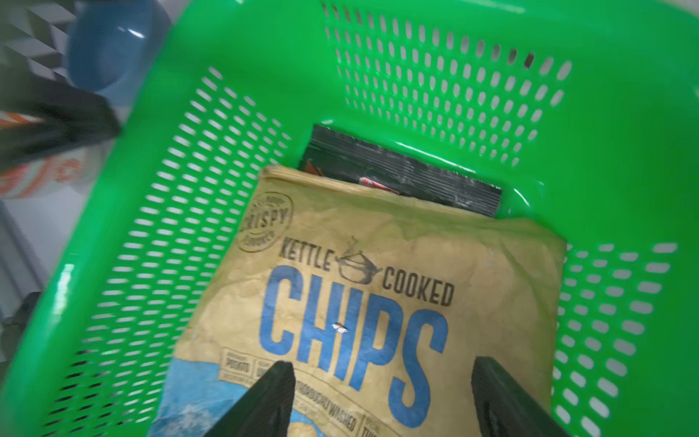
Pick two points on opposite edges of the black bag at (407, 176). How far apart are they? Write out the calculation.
Physical span: about 16.0 cm
Endpoints: (307, 146), (499, 205)
Apparent span = sqrt((499 - 307)^2 + (205 - 146)^2) = 201 px
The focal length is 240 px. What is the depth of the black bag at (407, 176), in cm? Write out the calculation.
Distance from the camera = focal length * physical span / apparent span = 240 * 16.0 / 201 = 19.1 cm
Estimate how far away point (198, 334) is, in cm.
15.8
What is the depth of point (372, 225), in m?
0.161
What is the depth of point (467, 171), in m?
0.184
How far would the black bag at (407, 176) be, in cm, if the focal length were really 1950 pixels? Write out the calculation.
Distance from the camera = focal length * physical span / apparent span = 1950 * 16.0 / 201 = 155.2 cm
